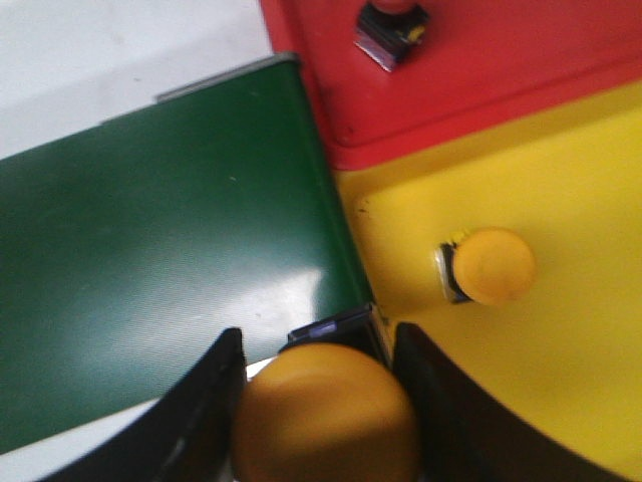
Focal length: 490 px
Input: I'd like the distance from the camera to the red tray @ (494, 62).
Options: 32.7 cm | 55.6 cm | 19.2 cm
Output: 32.7 cm
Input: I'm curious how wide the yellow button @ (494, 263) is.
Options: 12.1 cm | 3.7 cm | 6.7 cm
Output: 3.7 cm
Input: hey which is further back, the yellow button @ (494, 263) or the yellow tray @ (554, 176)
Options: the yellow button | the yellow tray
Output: the yellow tray
